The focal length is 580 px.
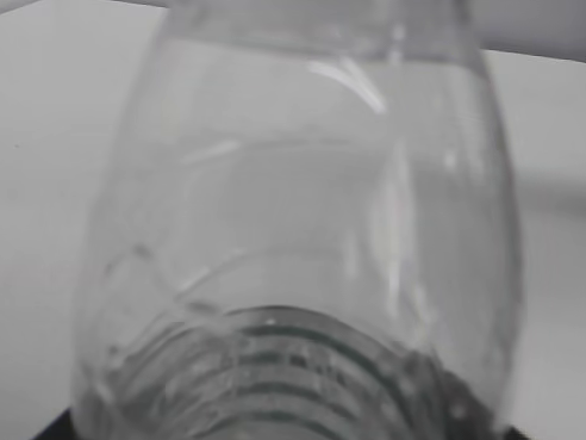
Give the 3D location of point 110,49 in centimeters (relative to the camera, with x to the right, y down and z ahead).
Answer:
(-14.4, -13.4, 45.8)

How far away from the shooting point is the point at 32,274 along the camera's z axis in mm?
228

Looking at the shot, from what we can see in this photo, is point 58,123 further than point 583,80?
No

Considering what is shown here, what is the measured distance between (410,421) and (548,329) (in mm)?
152

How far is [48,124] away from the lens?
339 millimetres

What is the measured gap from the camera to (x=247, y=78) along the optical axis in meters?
0.39

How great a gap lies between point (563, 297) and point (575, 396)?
2.17 inches

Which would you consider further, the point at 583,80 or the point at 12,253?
the point at 583,80

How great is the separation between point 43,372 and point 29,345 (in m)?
0.01

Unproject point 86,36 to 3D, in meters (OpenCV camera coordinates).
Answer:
(-0.168, -0.149, 0.473)

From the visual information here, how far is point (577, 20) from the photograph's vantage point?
514mm

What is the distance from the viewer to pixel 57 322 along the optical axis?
20.9 cm

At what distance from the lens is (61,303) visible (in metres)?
0.22

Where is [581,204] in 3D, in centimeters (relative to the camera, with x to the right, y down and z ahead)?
(14.9, -0.8, 31.3)

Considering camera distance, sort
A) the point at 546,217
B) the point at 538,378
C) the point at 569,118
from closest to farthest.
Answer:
the point at 538,378
the point at 546,217
the point at 569,118

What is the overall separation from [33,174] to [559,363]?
249mm

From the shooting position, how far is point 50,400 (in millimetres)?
180

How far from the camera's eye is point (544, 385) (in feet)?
0.65

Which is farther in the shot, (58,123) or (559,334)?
(58,123)

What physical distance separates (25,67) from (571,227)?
35.6 cm

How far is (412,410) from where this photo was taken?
0.309 ft

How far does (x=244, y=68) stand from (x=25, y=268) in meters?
0.23

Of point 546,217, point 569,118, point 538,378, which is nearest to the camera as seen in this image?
point 538,378
